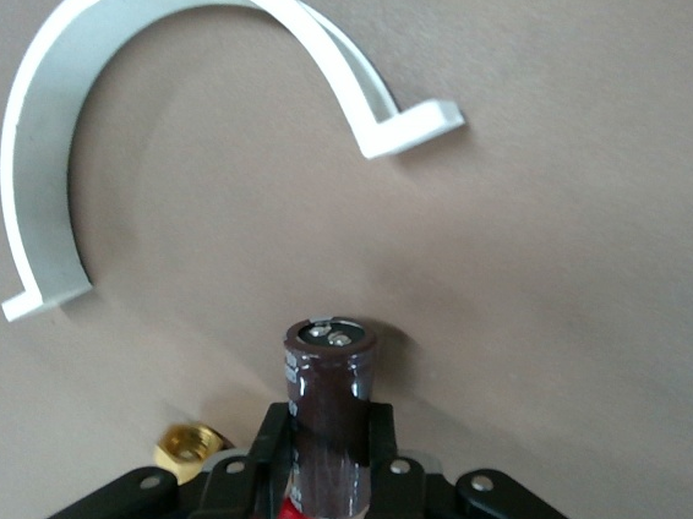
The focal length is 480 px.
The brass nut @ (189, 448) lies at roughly 195 millimeters from the camera.
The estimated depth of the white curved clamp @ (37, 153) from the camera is 191 millimeters.
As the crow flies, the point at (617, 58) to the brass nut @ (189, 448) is 205 millimeters.
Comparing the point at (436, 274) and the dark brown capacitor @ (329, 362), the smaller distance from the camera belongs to the dark brown capacitor @ (329, 362).
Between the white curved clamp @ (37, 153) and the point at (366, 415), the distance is 164 millimeters.
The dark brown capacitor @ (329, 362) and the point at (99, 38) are 147 millimeters apart.
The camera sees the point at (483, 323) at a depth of 158 millimeters.
